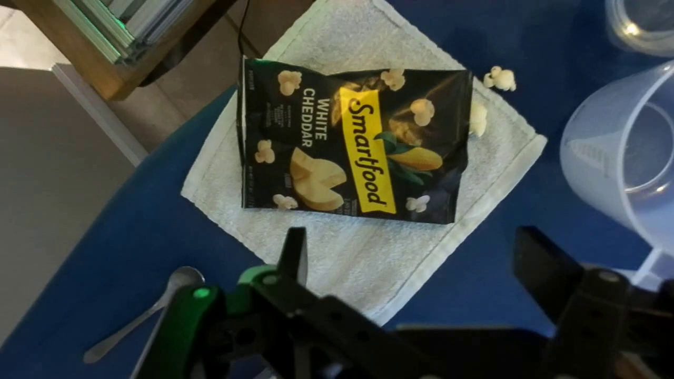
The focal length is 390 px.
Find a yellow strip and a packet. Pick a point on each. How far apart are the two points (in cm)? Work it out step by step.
Yellow strip: at (367, 150), depth ≈ 29.0 cm
Packet: at (326, 139), depth ≈ 29.2 cm
Difference in the image plane ≈ 3.2 cm
Depth difference = 29.2 − 29.0 = 0.2 cm
Straight-line distance = √(difference in the image plane² + depth difference²) = √(3.2² + 0.2²) = 3.2 cm
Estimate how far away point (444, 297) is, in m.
0.35
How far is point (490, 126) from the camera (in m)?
0.32
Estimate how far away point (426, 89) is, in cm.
27.9
